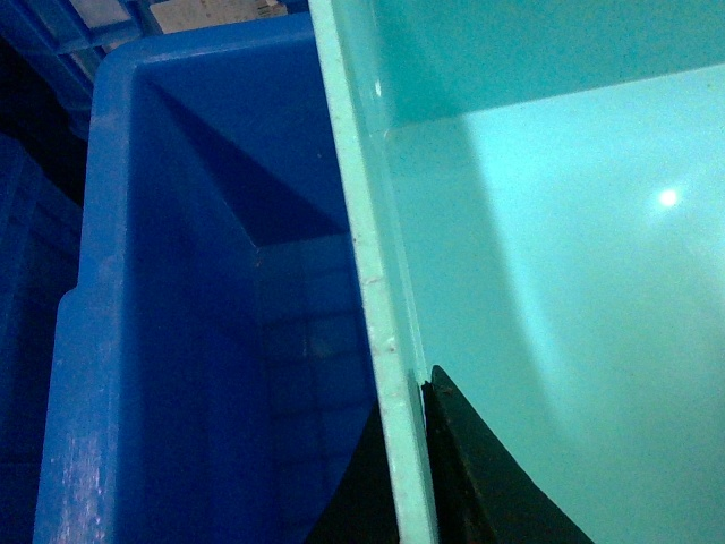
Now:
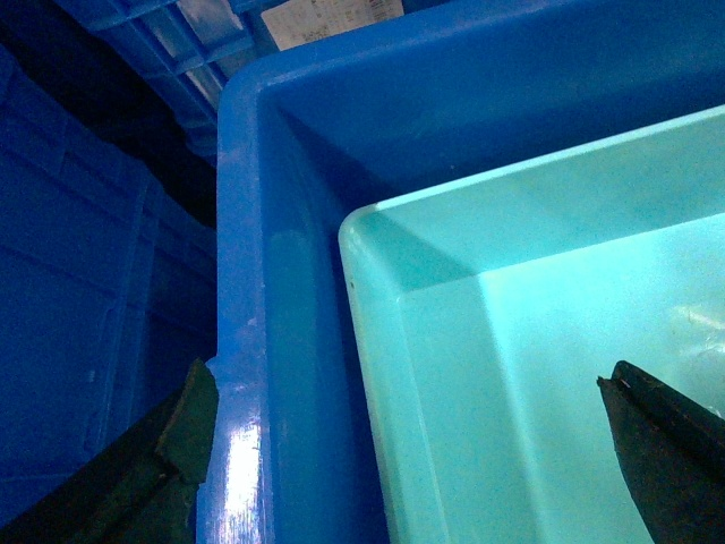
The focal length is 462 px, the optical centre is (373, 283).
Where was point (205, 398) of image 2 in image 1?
on the gripper
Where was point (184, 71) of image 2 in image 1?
[67, 52]
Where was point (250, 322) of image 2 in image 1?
[110, 258]
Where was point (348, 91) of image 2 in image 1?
[218, 76]
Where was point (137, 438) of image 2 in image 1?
on the gripper
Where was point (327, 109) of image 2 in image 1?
[200, 91]
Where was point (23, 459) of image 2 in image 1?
out of view
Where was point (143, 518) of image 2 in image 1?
on the gripper
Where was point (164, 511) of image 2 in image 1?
on the gripper
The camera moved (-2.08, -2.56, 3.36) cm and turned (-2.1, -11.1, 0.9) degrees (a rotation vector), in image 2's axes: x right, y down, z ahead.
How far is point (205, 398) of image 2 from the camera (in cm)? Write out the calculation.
In image 1: it moves with the camera, so can't triangulate
Depth by eye ≈ 9.0 cm
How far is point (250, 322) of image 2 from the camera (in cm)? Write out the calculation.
In image 1: (110, 258)
Lens distortion: small
Without the rotation = (110, 258) rotated by (2.1, 11.1, -0.9) degrees = (217, 247)
Parallax in y = 247 − 322 = -75 px
Pixels from centre = 247 − 283 = -36 px
Depth = (focal length × move down − pixels from centre × move ahead) ÷ parallax = (462 × (-2.56) − (-36) × 3.36) ÷ (-75) = (-1182.72 − (-120.96)) ÷ (-75) = -1061.76 ÷ (-75) = 14.2 cm
